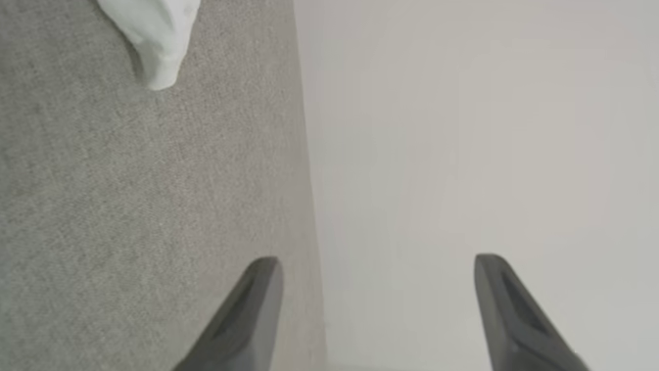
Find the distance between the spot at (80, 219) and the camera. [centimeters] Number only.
15.6
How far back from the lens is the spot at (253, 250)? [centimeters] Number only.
26.6
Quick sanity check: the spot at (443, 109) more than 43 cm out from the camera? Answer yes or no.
Yes
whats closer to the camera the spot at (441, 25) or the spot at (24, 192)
spot at (24, 192)
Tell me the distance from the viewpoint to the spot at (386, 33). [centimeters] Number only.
55.6
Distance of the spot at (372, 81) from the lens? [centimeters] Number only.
59.1
